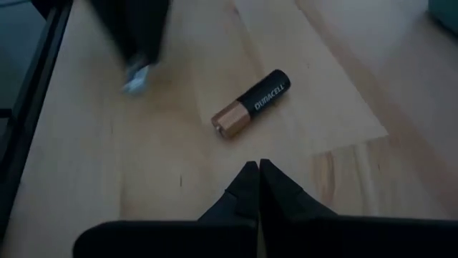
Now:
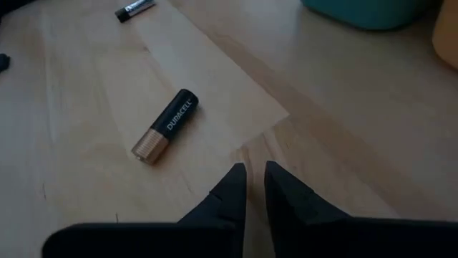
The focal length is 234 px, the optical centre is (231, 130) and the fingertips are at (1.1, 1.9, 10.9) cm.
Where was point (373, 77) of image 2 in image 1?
out of view
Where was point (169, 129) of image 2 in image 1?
[255, 108]
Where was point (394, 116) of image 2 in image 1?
out of view
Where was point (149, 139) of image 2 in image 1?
[233, 112]
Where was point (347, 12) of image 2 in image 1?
out of view
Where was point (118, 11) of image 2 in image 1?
out of view
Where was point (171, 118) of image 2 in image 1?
[260, 97]
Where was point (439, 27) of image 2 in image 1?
out of view
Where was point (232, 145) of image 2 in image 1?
[315, 147]
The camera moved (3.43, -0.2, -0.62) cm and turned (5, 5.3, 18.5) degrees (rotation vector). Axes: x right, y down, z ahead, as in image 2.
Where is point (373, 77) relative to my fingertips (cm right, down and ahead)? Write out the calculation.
In image 1: out of view, so can't triangulate
Depth by eye ≈ 13.3 cm
Right of the camera ≈ 8.2 cm
Down from the camera ≈ -3.1 cm
Offset = (right, down, depth) - fingertips = (8.2, -3.1, 13.3) - (1.1, 1.9, 10.9) = (7.1, -5.0, 2.4) cm
Between the fingers? no
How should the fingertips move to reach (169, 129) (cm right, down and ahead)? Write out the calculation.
In image 1: (255, 108)
Lens distortion: small
With the camera's turn undone = (255, 108) rotated by (-5, -5.3, -18.5) degrees = (229, 125)
Disparity in x = 229 - 169 = 60 px
Pixels from centre = 229 - 231 = -2 px
Depth = (focal length * move right - pixels from centre * move ahead) / disparity = (234 * 3.43 - (-2) * (-0.62)) / 60 = (802.62 - 1.24) / 60 = 801.38 / 60 = 13.4 cm
Right of the camera = (x - centre x) * depth / focal length = (169 - 231) * 13.4 / 234 = -3.6 cm
Down from the camera = (y - centre y) * depth / focal length = (129 - 130) * 13.4 / 234 = -0.1 cm
Offset = (right, down, depth) - fingertips = (-3.6, -0.1, 13.4) - (1.1, 1.9, 10.9) = (-4.7, -2.0, 2.5) cm
Between the fingers? no
